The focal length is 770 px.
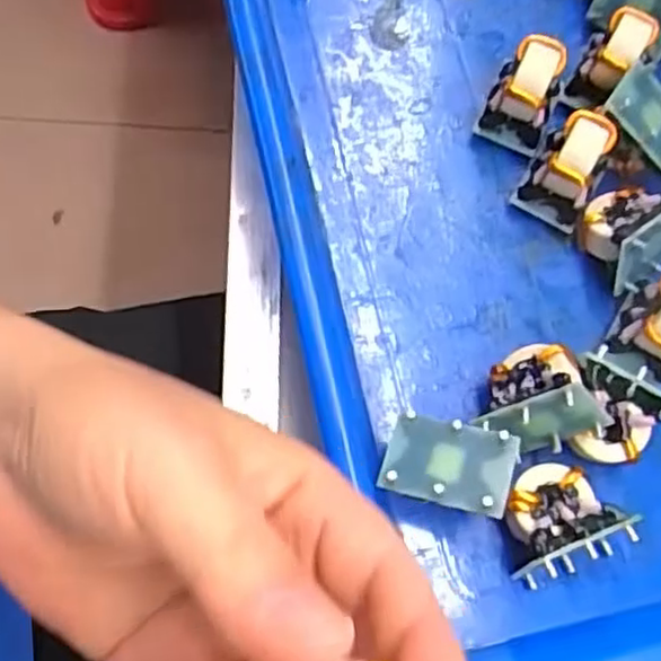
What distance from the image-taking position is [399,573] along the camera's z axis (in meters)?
0.16

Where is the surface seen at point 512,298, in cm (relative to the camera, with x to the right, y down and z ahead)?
(6.9, -1.2, 29.1)

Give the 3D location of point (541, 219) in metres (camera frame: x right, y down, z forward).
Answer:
(0.082, -0.043, 0.299)

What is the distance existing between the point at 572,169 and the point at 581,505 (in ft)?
0.39

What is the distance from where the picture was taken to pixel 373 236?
29.6 centimetres

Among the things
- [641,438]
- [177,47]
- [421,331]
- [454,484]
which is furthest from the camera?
[177,47]

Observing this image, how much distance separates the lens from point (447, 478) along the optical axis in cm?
23.5

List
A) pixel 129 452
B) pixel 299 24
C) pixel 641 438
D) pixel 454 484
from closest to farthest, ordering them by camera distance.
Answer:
pixel 129 452
pixel 454 484
pixel 641 438
pixel 299 24

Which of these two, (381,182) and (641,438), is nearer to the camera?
(641,438)

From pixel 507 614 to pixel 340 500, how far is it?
0.352 ft

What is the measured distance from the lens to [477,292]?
11.47 inches

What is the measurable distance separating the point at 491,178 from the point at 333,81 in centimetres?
7.6

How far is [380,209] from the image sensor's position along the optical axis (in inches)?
11.82

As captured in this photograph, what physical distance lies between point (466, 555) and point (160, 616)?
0.374 ft

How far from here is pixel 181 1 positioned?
113.2 centimetres

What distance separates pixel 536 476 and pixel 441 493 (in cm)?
4.1

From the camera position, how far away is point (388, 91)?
0.32 meters

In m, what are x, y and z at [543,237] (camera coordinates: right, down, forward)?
(0.083, -0.036, 0.301)

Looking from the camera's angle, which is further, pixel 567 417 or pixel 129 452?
pixel 567 417

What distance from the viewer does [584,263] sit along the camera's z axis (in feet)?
0.98

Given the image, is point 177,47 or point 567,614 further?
point 177,47

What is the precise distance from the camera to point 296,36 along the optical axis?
324 mm

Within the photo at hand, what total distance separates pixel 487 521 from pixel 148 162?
40.82 inches
